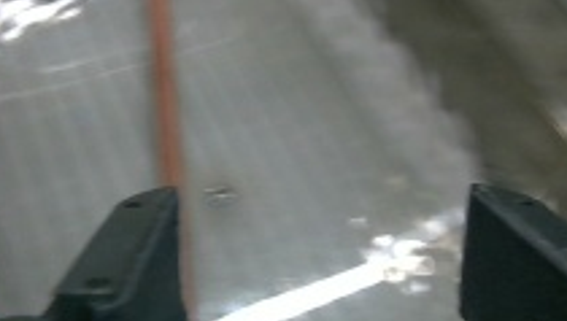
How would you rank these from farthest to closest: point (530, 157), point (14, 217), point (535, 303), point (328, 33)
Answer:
1. point (328, 33)
2. point (14, 217)
3. point (530, 157)
4. point (535, 303)

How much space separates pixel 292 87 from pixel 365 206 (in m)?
0.06

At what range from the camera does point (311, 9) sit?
26.7 centimetres

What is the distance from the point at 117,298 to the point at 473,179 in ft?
0.53

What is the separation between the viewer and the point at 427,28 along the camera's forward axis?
209 mm

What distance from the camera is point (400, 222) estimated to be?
22.1 centimetres

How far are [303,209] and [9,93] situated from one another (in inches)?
4.77

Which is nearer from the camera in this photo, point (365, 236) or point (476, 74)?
point (476, 74)

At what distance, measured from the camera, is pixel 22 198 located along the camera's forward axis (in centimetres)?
20.1

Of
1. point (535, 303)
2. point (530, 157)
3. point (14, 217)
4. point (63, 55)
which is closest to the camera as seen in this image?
point (535, 303)

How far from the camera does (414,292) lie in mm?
206

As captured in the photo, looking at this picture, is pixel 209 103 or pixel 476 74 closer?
pixel 476 74

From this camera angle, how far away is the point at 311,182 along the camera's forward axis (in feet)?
0.73

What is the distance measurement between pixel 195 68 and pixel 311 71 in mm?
49

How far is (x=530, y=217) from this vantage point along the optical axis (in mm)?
89

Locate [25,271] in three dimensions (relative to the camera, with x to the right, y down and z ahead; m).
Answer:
(-0.084, 0.036, 0.188)

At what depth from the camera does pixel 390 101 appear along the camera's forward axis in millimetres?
233

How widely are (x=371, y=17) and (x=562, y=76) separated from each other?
0.07 m

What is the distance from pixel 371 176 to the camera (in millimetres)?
230

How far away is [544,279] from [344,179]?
0.15 metres

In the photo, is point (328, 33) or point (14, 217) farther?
point (328, 33)

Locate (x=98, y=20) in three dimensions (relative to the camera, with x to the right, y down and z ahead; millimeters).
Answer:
(-79, -60, 252)

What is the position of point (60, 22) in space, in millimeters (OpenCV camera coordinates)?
(-94, -58, 247)
